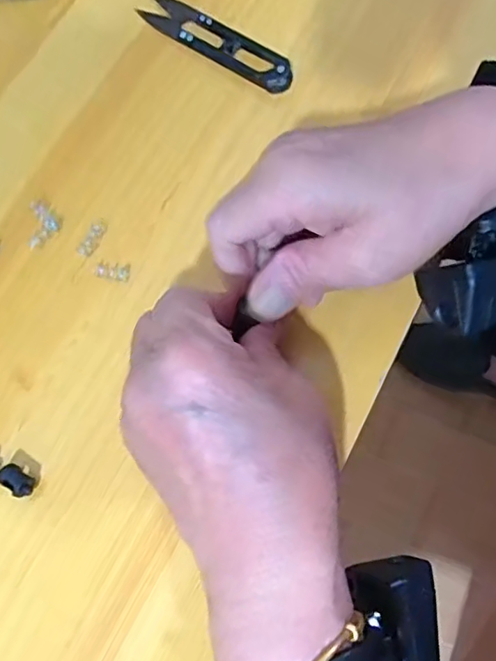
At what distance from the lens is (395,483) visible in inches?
26.87

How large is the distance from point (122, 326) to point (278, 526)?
0.441ft

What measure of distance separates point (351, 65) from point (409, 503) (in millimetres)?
537

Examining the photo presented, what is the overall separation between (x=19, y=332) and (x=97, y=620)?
13.2 centimetres

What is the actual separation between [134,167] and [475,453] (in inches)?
22.59

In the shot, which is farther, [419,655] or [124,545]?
[124,545]

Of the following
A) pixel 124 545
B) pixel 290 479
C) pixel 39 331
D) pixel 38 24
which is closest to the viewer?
pixel 290 479

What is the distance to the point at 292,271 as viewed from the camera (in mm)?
214

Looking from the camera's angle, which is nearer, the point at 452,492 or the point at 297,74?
the point at 297,74

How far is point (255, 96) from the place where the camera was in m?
0.31

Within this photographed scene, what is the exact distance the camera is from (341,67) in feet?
0.98

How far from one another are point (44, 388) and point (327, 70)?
209 millimetres

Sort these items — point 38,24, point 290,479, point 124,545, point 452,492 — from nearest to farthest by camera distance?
point 290,479, point 124,545, point 38,24, point 452,492

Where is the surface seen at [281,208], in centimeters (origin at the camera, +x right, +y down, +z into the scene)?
(1.3, -4.1, 20.1)

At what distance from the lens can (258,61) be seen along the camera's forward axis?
1.022ft

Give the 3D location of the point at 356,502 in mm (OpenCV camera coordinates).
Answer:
(140, 221, 676)

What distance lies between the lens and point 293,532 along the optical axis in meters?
0.16

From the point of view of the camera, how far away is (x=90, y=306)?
26.8 cm

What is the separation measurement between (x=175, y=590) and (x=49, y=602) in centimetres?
5.1

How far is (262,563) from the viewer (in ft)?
0.52

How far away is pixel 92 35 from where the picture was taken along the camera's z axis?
339 millimetres

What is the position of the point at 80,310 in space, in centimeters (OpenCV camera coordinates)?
(-7.4, -0.7, 26.8)
